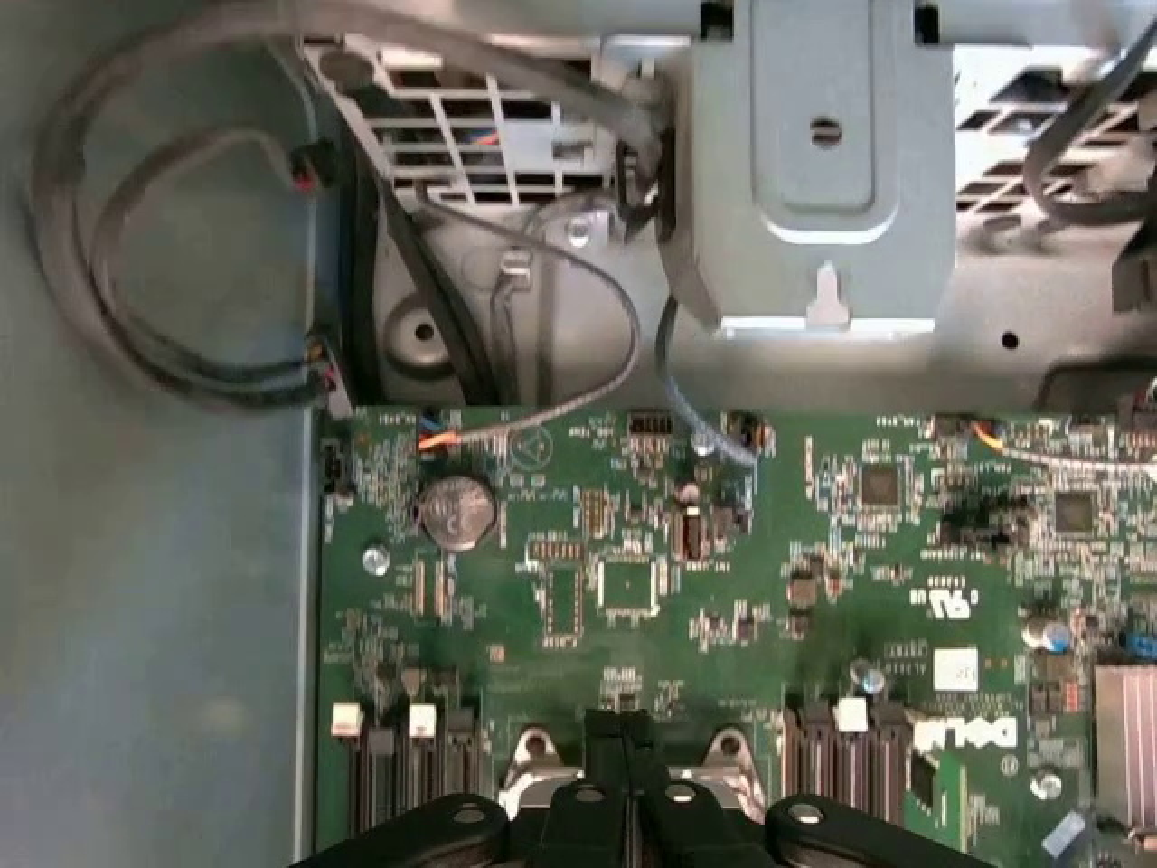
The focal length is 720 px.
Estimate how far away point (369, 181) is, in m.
0.224
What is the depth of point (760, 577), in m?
0.208
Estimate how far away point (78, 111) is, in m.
0.095
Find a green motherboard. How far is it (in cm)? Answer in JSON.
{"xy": [906, 592], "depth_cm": 20.8}
